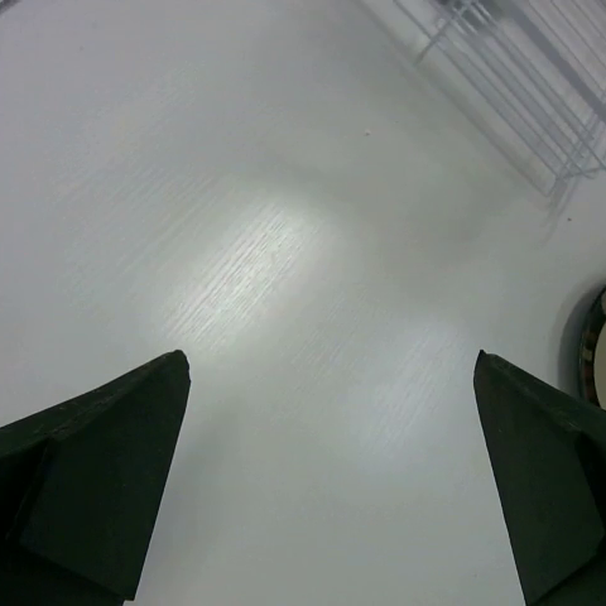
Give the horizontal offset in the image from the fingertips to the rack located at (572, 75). Right: 19.3 cm
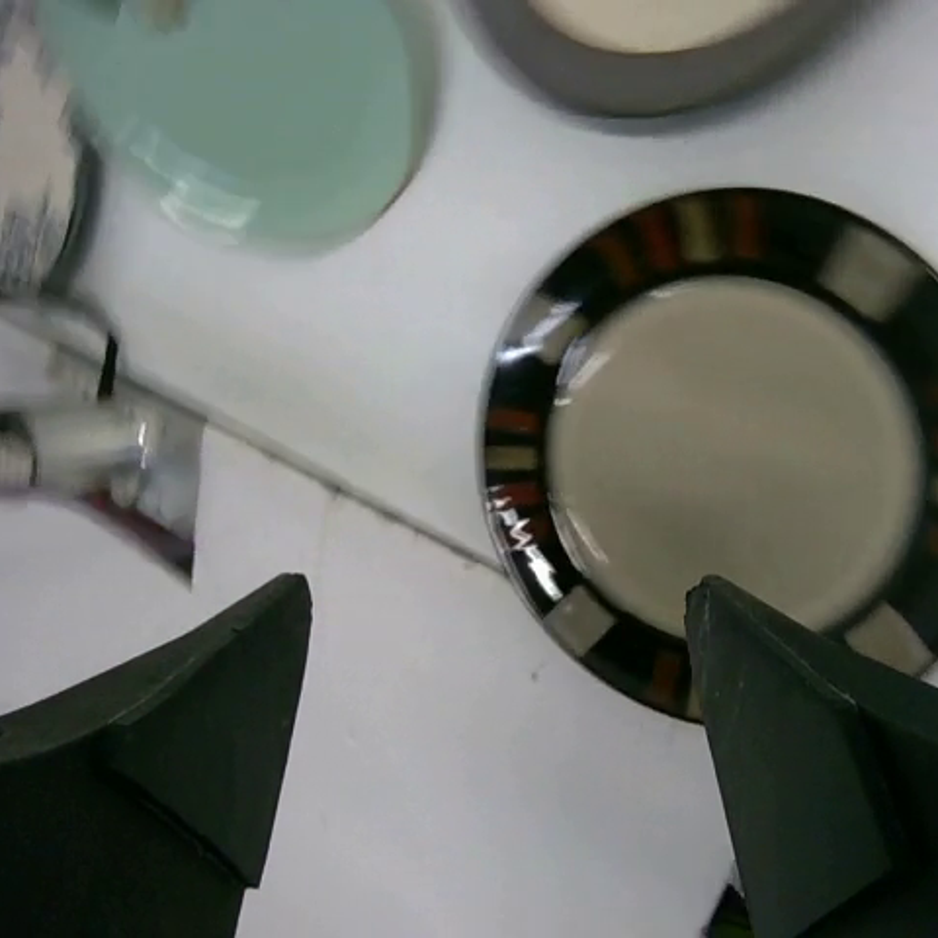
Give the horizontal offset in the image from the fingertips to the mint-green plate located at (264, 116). Left: 13.7 cm
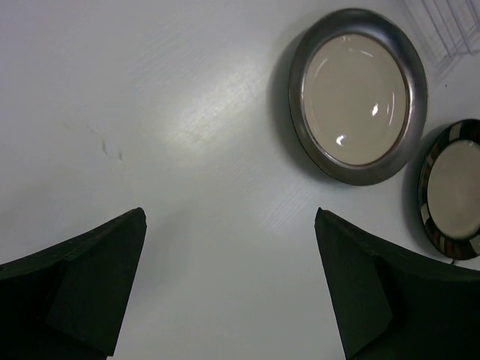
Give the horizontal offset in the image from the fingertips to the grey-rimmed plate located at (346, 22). Right: 13.6 cm
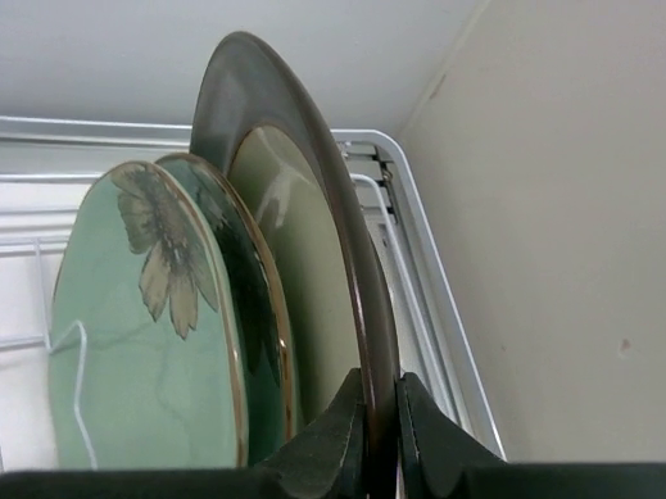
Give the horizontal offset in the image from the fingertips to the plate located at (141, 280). Left: 10.9 cm
